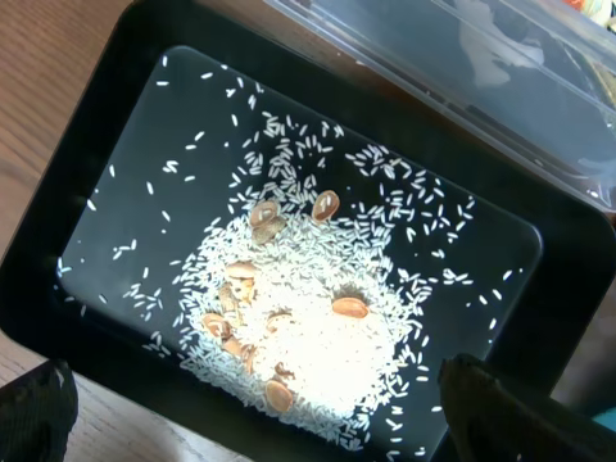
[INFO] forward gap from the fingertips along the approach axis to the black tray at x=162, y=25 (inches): 6.9
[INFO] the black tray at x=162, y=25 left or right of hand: left
